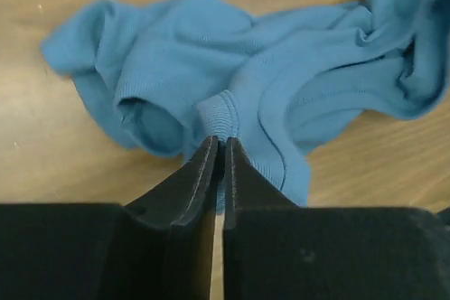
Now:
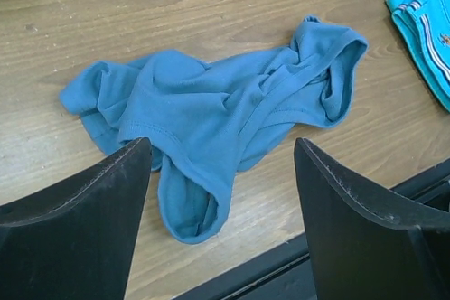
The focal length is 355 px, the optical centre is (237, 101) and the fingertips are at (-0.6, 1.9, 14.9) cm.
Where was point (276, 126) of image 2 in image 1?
[338, 112]
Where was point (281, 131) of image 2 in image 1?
[343, 118]
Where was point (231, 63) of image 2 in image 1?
[284, 20]
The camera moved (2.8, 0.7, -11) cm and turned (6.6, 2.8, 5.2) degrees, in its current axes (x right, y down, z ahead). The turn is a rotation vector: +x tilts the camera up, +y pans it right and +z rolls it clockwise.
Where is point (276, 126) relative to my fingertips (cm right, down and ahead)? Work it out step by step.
Same point in image 1: (338, 112)
Lens distortion: small
With the camera's turn undone = (338, 112) rotated by (-6.6, -2.8, -5.2) degrees = (323, 144)
Shift in x = 323 − 276 = 47 px
Pixels from centre = 323 − 237 = 86 px
Depth = (focal length × move right − pixels from centre × move ahead) / shift = (355 × 2.8 − 86 × (-11)) / 47 = (994 − (-946)) / 47 = 1940 / 47 = 41.3 cm
Right of the camera = (x − centre x) × depth / focal length = (276 − 237) × 41.3 / 355 = 4.5 cm
Down from the camera = (y − centre y) × depth / focal length = (126 − 101) × 41.3 / 355 = 2.9 cm
From the fingertips = (right, down, depth) − fingertips = (4.5, 2.9, 41.3) − (-0.6, 1.9, 14.9) = (5.1, 1.0, 26.4) cm
Between the fingers? no
